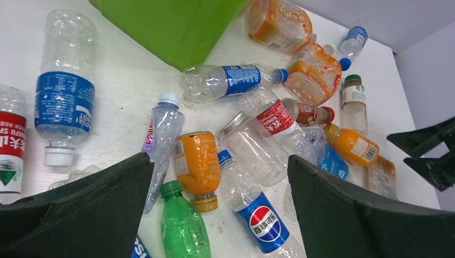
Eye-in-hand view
How far apart are the fingertips and the stubby orange bottle at pixel (357,150), in cm? No need to be exact. Say it as you would aloud.
Forty-five centimetres

